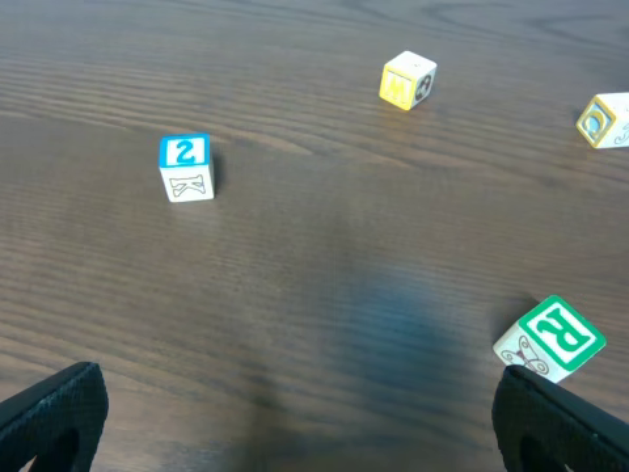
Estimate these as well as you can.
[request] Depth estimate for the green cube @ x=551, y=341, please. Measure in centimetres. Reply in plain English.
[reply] 19.5 centimetres.
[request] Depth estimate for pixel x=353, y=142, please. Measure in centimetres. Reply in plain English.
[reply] 31.8 centimetres.
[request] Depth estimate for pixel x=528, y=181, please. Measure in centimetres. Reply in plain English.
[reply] 30.2 centimetres.
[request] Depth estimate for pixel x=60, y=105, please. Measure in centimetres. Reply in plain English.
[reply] 32.7 centimetres.
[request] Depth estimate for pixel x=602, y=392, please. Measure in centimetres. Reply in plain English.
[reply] 21.4 centimetres.
